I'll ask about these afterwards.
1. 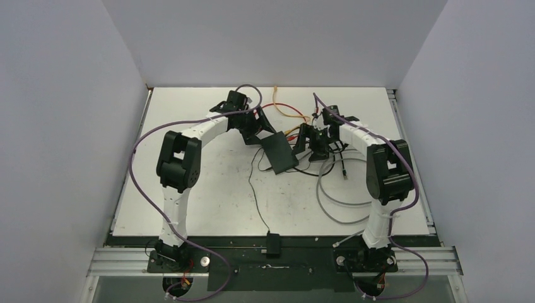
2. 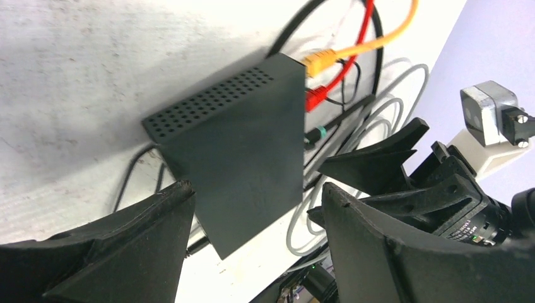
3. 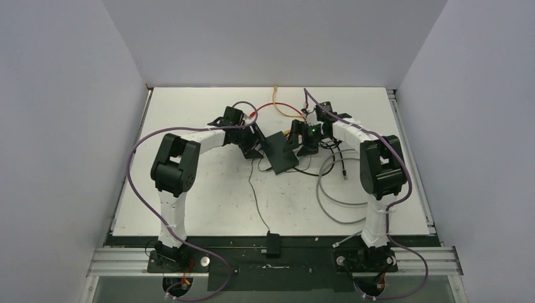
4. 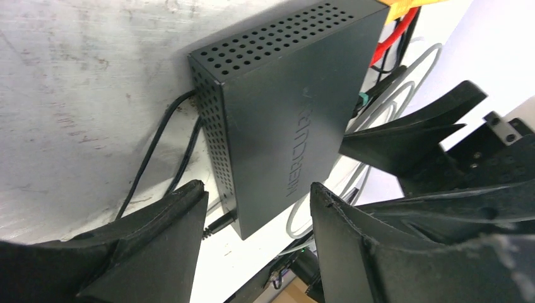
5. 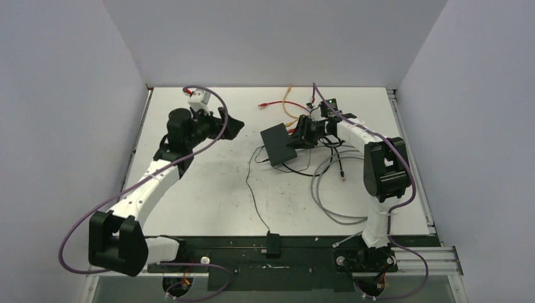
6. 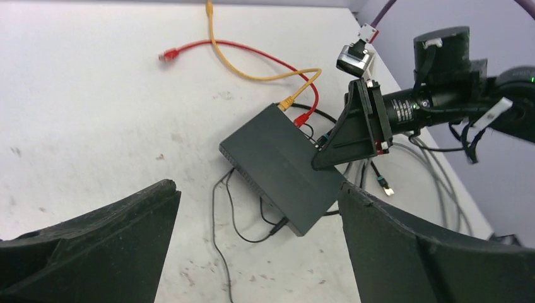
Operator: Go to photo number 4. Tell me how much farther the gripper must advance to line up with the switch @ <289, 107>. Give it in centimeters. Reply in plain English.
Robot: The switch @ <289, 107> is 2.2 cm ahead.
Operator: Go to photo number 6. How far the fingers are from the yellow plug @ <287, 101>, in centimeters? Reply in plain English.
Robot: My estimate: 30.5 cm.
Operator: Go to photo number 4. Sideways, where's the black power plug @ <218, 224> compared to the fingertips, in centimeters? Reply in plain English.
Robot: Looks like 3.0 cm to the left.
